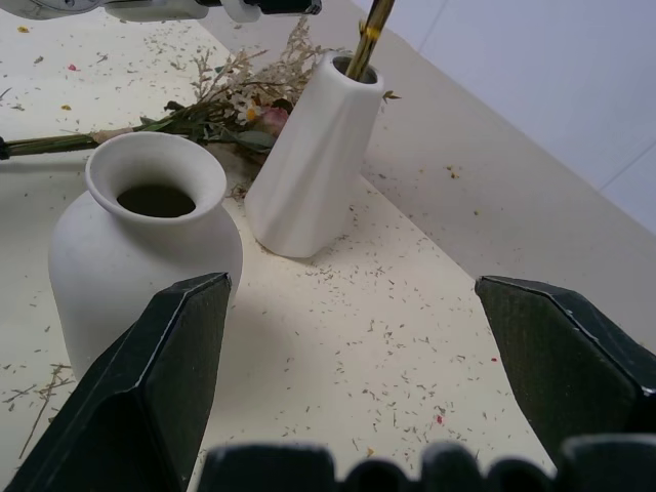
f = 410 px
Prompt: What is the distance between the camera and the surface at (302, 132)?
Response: ~25.5 centimetres

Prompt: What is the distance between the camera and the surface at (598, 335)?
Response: ~6.6 centimetres

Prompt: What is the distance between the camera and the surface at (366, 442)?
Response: ~24.8 centimetres

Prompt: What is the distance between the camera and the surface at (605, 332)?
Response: ~6.7 centimetres

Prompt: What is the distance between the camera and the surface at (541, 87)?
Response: ~61.9 centimetres

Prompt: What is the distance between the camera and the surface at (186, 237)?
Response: ~14.0 centimetres

